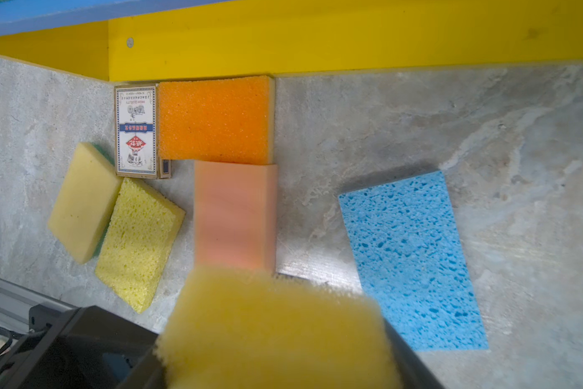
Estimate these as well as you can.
Of the peach sponge at [234, 215] and the printed card box, the more remote from the camera is the printed card box.
Of the smooth yellow sponge at [83, 201] and the orange sponge at [216, 120], the camera is closer to the orange sponge.
The true length of the smooth yellow sponge at [83, 201], not its pixel size, is 12.0 cm.
